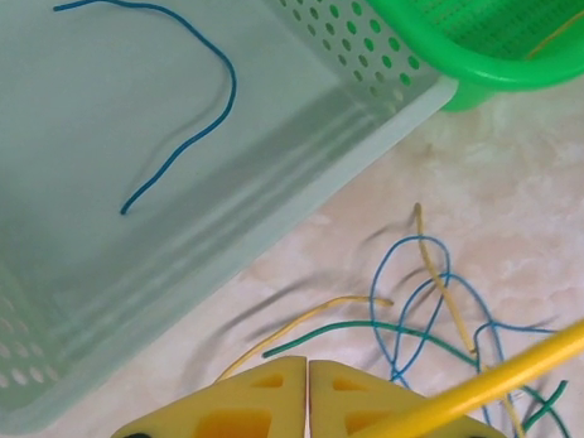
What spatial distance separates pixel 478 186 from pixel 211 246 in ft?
0.56

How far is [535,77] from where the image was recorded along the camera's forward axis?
0.735ft

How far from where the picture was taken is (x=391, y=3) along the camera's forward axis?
0.23 m

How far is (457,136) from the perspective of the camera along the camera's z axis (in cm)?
32.0

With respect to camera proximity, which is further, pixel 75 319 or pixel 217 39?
pixel 217 39

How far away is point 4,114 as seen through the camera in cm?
31.1

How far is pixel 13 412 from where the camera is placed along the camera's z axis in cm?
18.9

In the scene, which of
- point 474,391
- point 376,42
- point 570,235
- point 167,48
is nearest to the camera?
point 474,391

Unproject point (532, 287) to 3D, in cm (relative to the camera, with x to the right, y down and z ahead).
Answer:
(14.4, 4.1, 29.2)

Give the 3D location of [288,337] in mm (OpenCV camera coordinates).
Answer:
(-2, 66, 280)

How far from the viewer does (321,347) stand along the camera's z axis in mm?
279

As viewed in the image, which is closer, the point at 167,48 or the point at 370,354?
the point at 370,354

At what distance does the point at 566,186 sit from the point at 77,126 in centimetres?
31.3

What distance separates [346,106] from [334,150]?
1.28 inches

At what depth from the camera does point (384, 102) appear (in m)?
0.30

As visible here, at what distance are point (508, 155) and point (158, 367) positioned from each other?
250mm

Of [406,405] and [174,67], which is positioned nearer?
[406,405]

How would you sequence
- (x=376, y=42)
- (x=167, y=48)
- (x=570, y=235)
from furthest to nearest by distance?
(x=167, y=48), (x=570, y=235), (x=376, y=42)

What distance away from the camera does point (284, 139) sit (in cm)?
31.2

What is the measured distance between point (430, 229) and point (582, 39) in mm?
129

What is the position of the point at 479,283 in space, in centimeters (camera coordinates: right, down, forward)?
(11.2, 3.8, 29.2)

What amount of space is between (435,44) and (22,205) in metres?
0.25

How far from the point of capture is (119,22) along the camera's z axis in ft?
1.09
